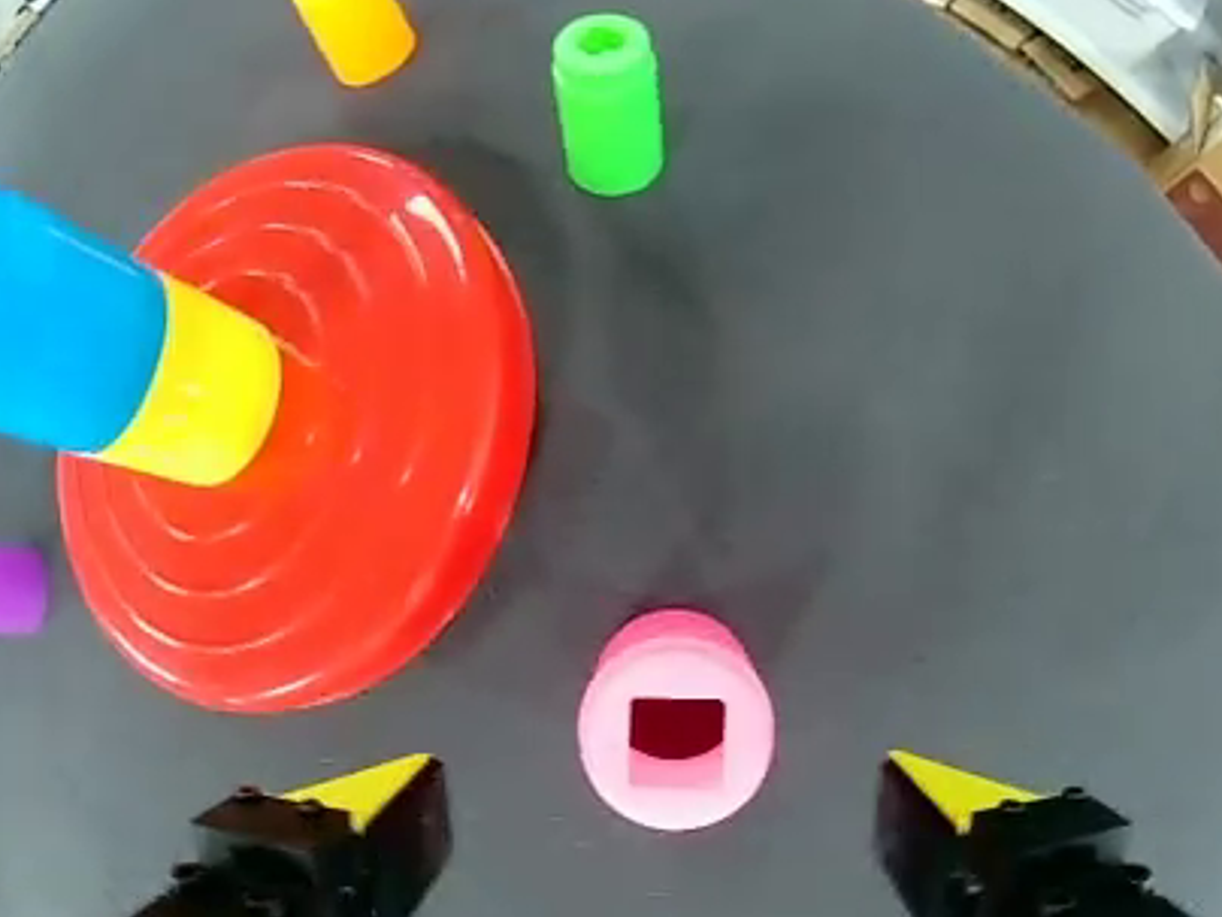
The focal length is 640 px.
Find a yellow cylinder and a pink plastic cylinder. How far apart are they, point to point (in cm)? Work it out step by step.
Yellow cylinder: pixel (207, 416), depth ≈ 11.4 cm
Pink plastic cylinder: pixel (676, 712), depth ≈ 11.3 cm
Gap across the image ≈ 12.3 cm
Depth gap = 11.4 - 11.3 = 0.1 cm
Total distance = √(gap across the image² + depth gap²) = √(12.3² + 0.1²) = 12.3 cm
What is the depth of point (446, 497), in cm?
14.0
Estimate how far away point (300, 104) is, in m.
0.17
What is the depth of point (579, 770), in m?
0.16
